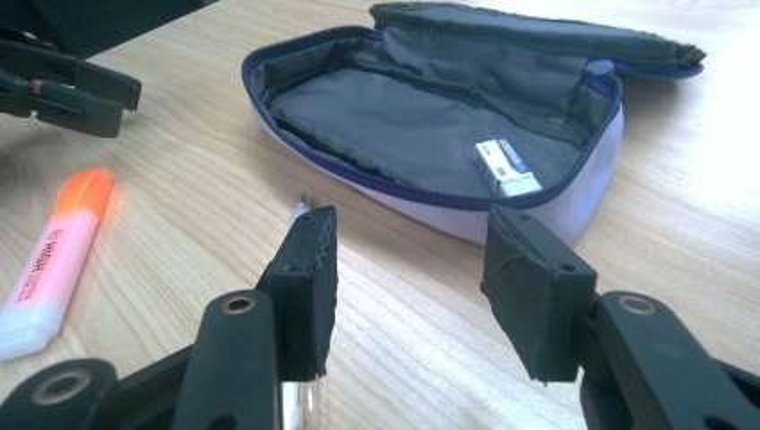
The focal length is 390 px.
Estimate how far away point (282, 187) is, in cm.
23.0
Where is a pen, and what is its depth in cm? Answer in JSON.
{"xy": [33, 310], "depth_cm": 17.4}
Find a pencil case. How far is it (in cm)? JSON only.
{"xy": [380, 99], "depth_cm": 26.5}
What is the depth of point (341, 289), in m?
0.177
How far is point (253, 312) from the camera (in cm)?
6.5
